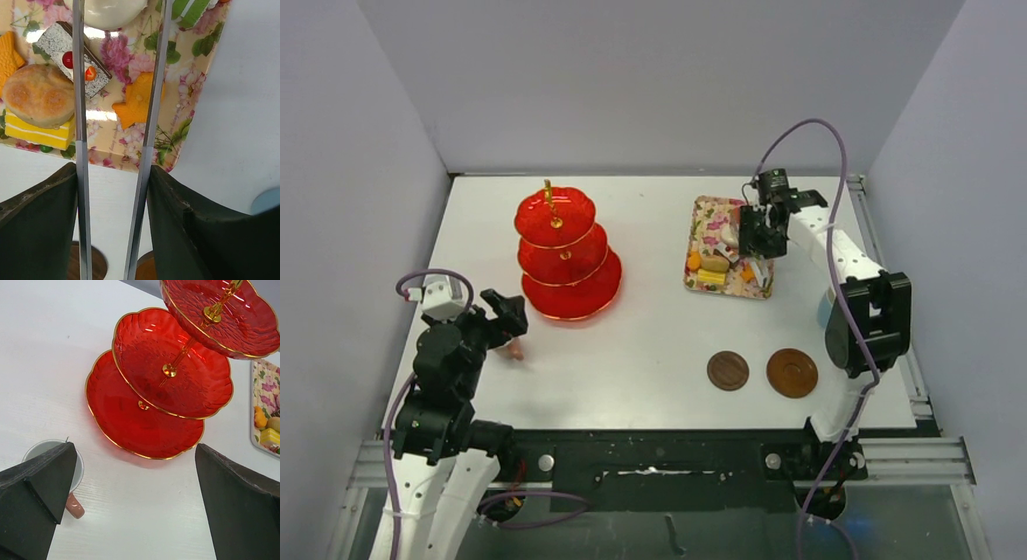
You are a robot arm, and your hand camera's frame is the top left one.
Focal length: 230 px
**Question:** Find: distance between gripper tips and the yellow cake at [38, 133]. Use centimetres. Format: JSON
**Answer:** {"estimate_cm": 10.9}

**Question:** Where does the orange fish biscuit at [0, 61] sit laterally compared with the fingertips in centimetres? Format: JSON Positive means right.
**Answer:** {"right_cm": -10.6}

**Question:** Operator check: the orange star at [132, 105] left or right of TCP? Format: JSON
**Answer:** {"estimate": "right"}

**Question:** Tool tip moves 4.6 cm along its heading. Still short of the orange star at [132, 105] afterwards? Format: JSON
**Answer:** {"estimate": true}

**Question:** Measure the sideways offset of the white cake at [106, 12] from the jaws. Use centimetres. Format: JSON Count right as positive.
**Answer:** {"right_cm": -0.5}

